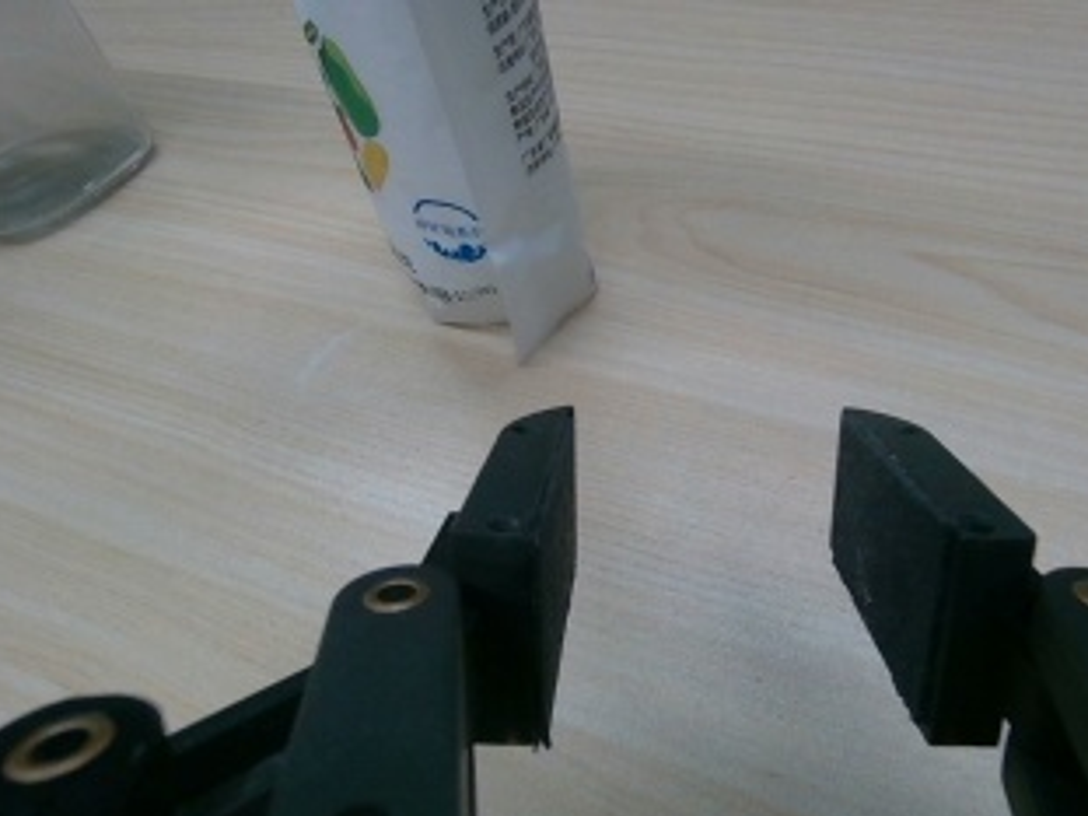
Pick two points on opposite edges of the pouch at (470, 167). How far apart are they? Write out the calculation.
Real size ≈ 4.5 cm
Edge pixels: (367, 188), (563, 149)
Size in the image = √((563 - 367)² + (188 - 149)²) = 200 px
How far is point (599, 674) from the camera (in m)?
0.143
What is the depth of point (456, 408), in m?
0.189
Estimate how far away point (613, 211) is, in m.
0.236
